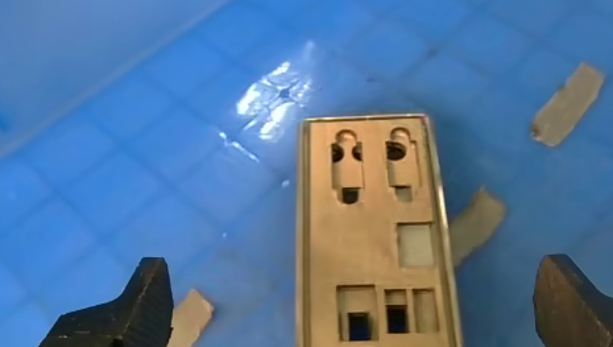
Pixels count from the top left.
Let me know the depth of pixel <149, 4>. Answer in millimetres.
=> 264mm.
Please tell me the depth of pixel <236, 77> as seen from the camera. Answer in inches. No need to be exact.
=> 10in.
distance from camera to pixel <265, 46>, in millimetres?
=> 272mm.
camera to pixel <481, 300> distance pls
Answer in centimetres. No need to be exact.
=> 19cm.
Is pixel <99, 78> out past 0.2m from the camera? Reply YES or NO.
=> YES.
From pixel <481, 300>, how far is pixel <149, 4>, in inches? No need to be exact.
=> 7in.
